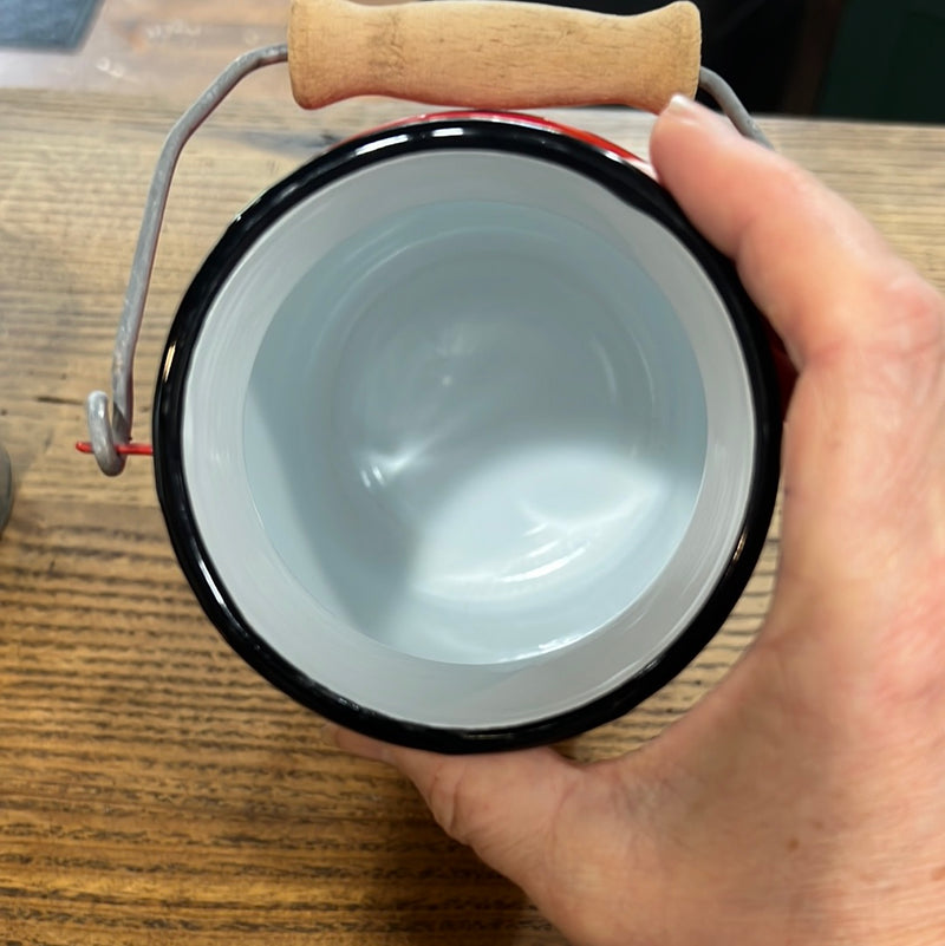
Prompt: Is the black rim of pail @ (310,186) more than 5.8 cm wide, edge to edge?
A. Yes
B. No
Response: A. Yes

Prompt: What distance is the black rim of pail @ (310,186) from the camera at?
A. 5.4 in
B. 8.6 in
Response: B. 8.6 in

